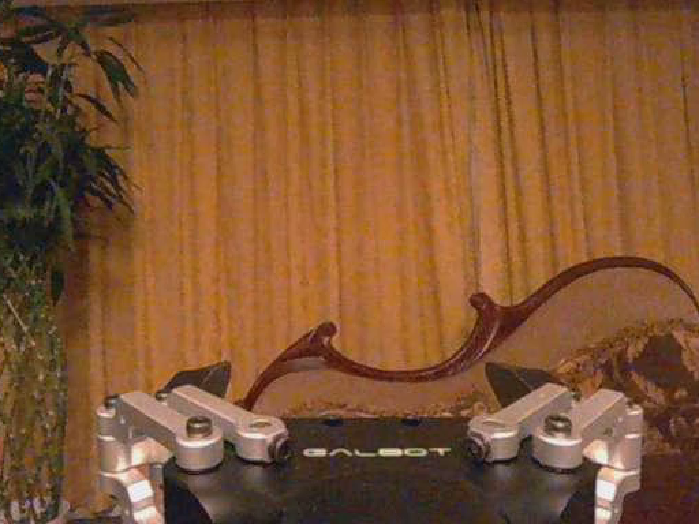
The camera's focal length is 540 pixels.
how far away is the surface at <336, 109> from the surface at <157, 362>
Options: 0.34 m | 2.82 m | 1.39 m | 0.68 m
1.39 m
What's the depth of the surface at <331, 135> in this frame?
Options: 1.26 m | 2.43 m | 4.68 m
2.43 m
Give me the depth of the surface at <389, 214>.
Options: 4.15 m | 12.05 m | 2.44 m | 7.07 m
2.44 m
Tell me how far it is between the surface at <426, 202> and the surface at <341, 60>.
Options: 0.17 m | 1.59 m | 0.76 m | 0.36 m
0.76 m
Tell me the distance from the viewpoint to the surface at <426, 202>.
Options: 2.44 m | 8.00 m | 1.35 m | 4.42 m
2.44 m
